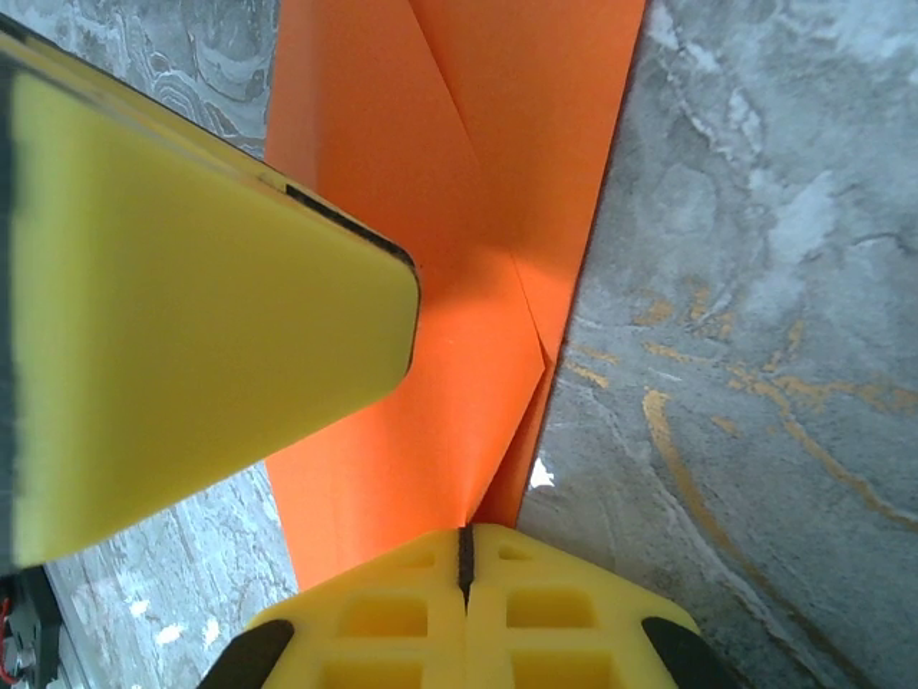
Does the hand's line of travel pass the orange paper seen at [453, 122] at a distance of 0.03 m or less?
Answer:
No.
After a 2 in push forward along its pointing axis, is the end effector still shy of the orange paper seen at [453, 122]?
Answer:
No.
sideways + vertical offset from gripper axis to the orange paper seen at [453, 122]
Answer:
0.002 m left and 0.066 m up.
